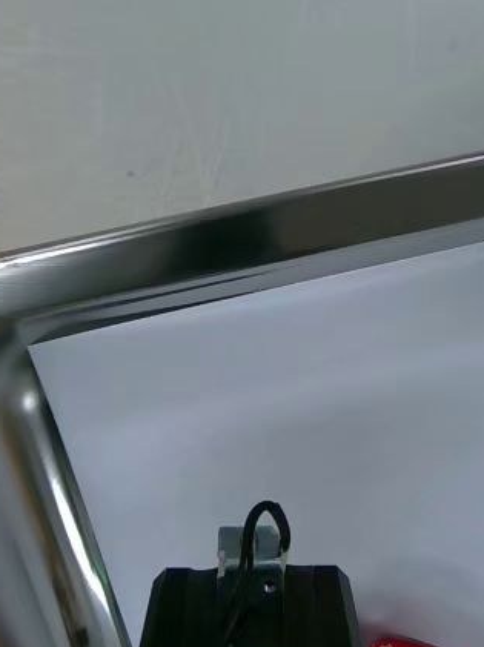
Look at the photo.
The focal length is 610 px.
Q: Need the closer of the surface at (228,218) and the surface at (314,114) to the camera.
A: The surface at (228,218).
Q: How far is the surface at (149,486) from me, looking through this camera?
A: Around 154 millimetres.
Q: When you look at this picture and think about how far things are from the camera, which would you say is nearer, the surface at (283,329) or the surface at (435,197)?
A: The surface at (435,197).
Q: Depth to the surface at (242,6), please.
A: Around 126 millimetres.
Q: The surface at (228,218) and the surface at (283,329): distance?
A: Around 43 millimetres.
